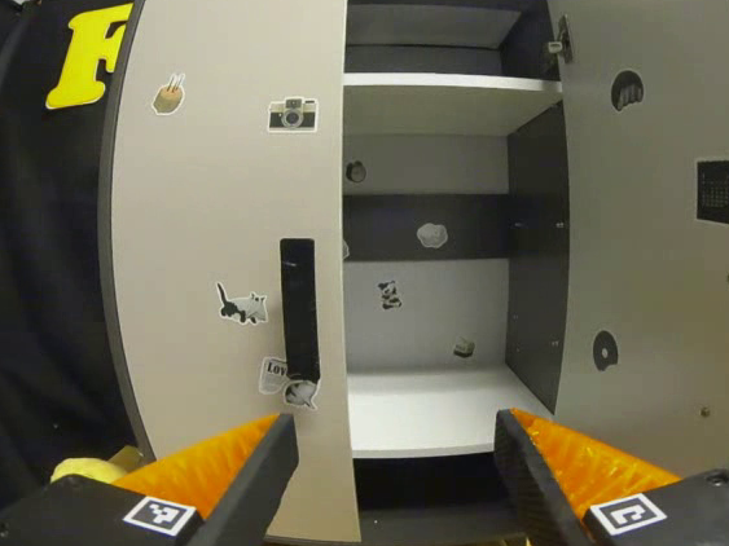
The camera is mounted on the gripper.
Ranking the point at (x=470, y=351) and the point at (x=398, y=436) by depth, the farther comes out as the point at (x=470, y=351).
When the point at (x=64, y=175) and the point at (x=690, y=108) are compared by camera distance, the farther is the point at (x=64, y=175).
From the viewpoint of this photo, the point at (x=276, y=214) is 38.7 cm away.
The distance between the camera and the point at (x=587, y=194) comes out to 34.0 cm.
The straight-line distance between the point at (x=470, y=351) and the point at (x=64, y=175) is 96.4 cm.
